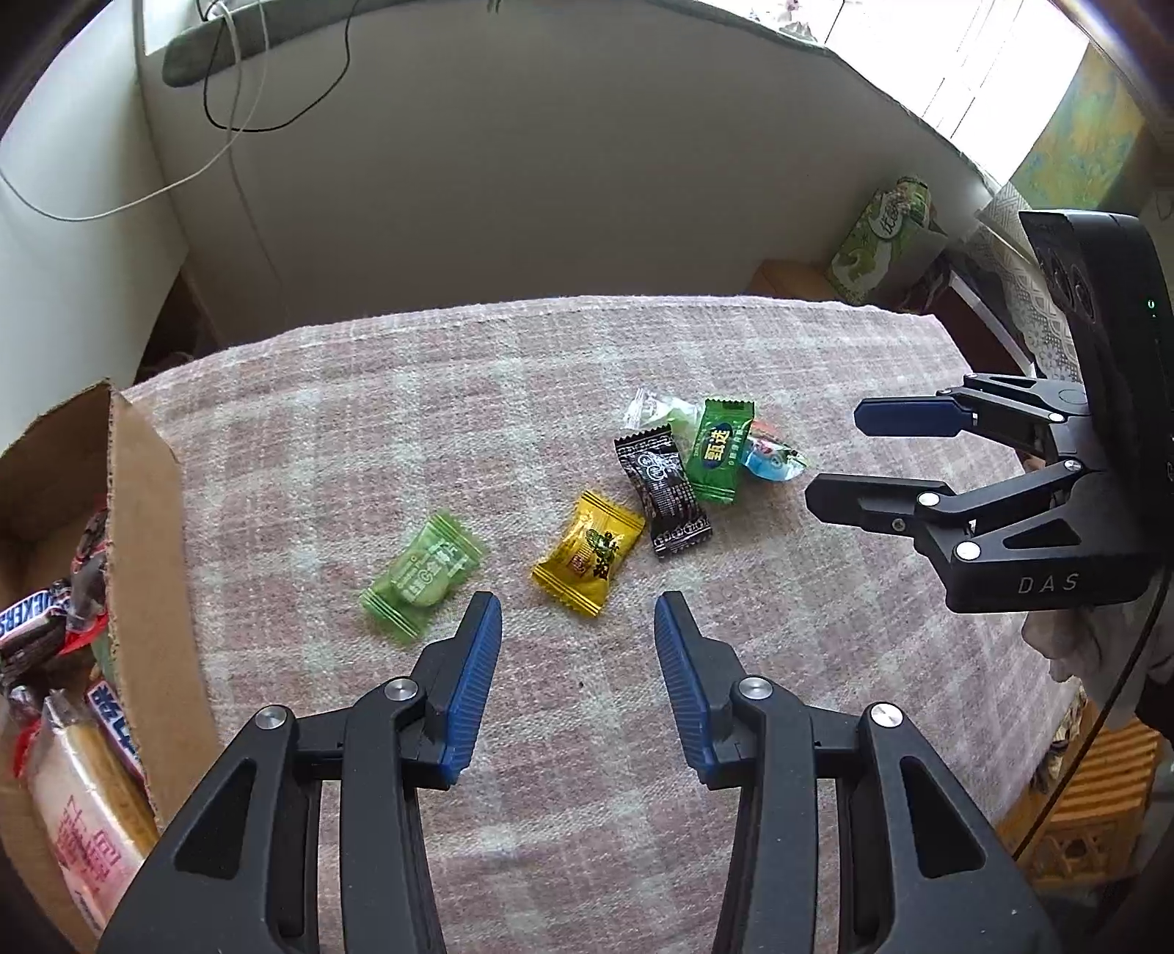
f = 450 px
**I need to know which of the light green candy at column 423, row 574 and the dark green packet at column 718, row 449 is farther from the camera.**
That's the dark green packet.

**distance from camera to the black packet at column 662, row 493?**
Approximately 17.9 centimeters.

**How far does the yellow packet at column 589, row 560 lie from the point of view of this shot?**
Around 16.2 centimeters.

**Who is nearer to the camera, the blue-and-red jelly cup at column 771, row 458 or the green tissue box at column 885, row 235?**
The blue-and-red jelly cup is closer.

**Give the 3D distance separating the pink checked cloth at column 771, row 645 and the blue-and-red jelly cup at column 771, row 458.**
roughly 8.1 centimeters

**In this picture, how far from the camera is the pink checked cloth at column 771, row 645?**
17.0 centimeters from the camera.

